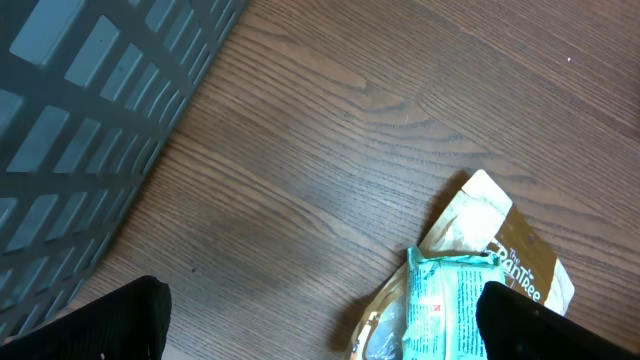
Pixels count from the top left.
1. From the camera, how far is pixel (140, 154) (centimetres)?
22.5 centimetres
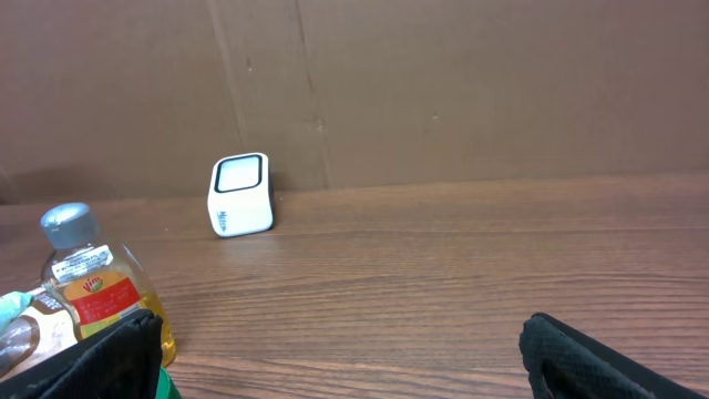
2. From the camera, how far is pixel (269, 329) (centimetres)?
35.4 centimetres
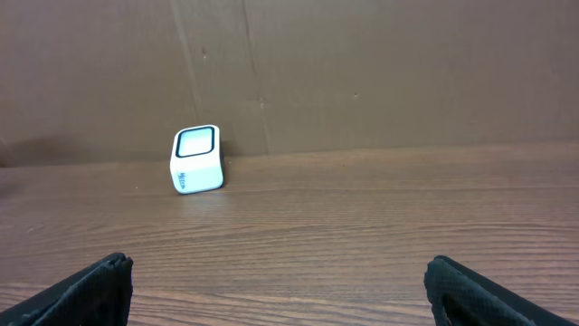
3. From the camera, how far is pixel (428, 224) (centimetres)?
38.1 centimetres
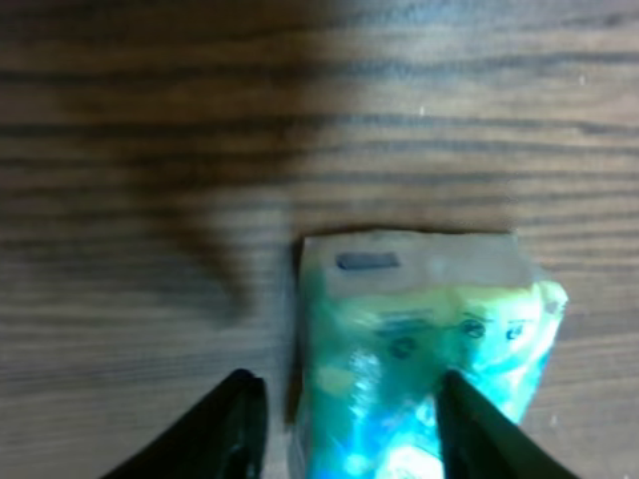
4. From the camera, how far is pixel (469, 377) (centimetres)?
8.4 centimetres
